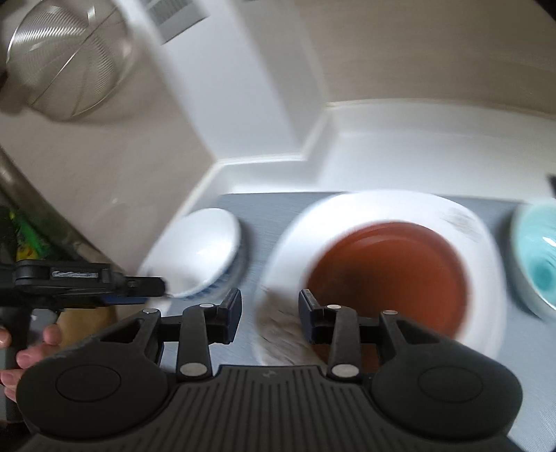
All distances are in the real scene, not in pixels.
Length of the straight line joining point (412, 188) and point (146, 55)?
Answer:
38.3 cm
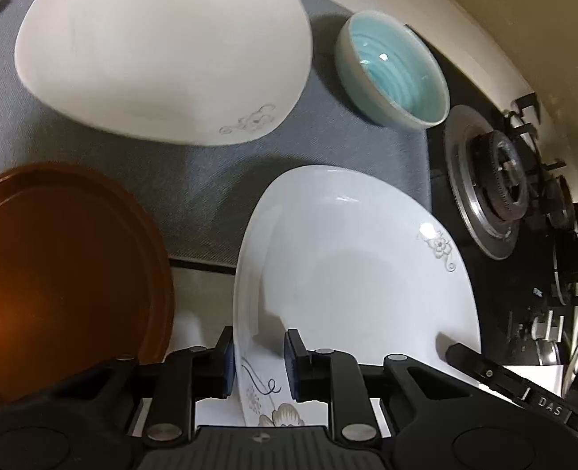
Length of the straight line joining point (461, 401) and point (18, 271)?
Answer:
19.1 cm
